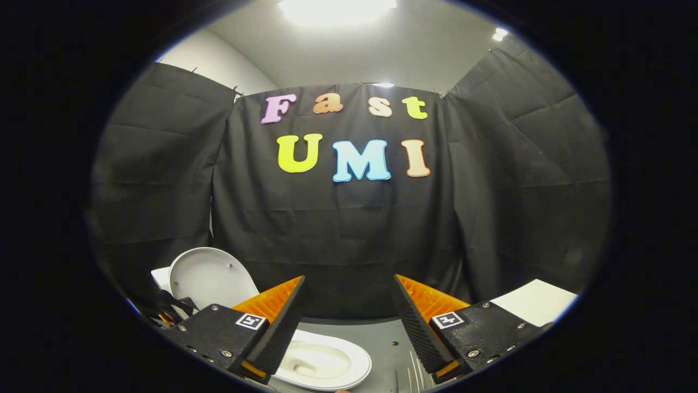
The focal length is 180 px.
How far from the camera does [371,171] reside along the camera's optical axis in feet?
3.478

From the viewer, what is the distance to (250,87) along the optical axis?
163.8cm

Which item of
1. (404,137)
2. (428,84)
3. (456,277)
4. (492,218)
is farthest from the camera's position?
(428,84)

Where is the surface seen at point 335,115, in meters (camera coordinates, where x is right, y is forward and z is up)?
(-0.133, 1.136, 0.723)

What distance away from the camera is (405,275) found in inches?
39.08

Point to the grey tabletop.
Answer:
(390, 339)

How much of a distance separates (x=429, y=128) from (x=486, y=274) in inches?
44.77

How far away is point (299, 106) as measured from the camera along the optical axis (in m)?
1.144

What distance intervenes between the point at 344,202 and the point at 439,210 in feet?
1.925

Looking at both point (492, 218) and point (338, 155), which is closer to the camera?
point (492, 218)

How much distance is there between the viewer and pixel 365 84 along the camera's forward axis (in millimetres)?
1185

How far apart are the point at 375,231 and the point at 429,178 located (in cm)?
50.8

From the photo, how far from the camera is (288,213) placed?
1020mm

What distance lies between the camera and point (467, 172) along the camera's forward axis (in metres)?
0.865

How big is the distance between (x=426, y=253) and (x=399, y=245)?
7.81 inches

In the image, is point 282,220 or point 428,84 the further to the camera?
point 428,84

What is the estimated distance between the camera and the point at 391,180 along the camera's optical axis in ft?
3.472

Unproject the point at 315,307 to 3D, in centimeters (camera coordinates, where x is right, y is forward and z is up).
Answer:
(-25.1, 95.7, -77.1)
